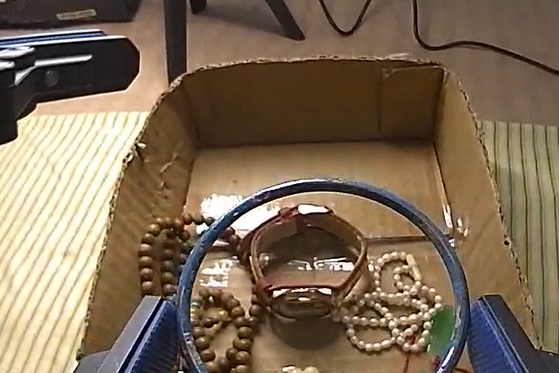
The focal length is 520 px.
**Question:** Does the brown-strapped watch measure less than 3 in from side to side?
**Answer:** Yes

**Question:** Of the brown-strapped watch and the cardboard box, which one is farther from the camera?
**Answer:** The cardboard box

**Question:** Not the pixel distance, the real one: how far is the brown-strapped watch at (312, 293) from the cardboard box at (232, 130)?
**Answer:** 5.1 in

